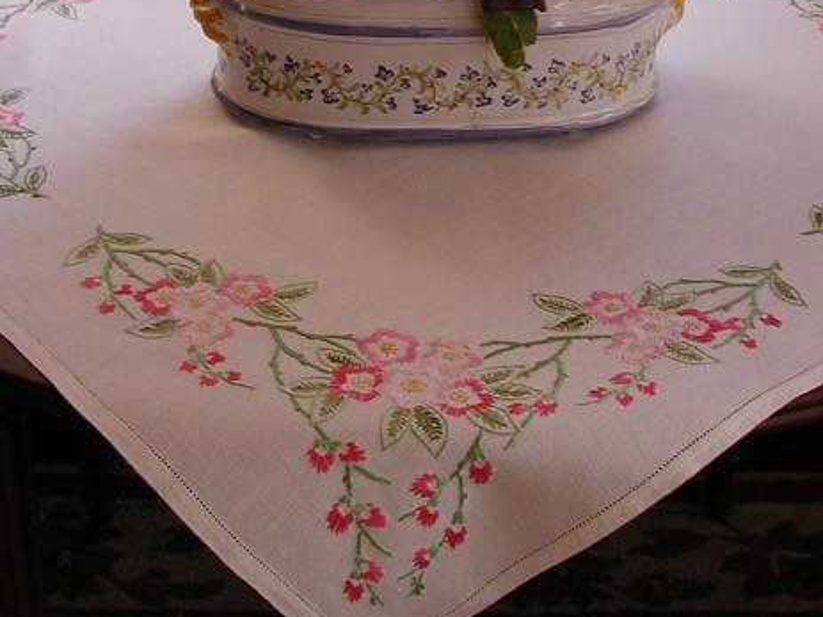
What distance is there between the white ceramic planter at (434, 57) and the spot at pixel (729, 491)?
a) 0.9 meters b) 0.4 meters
a)
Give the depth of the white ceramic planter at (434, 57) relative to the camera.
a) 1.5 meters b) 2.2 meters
a)
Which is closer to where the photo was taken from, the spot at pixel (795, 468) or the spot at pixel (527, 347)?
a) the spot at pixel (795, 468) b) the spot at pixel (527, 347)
b)
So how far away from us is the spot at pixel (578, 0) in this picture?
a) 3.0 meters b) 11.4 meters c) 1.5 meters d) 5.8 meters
c)
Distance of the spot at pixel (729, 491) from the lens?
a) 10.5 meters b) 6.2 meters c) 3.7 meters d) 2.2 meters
d)
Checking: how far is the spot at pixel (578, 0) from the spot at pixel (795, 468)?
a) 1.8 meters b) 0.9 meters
b)
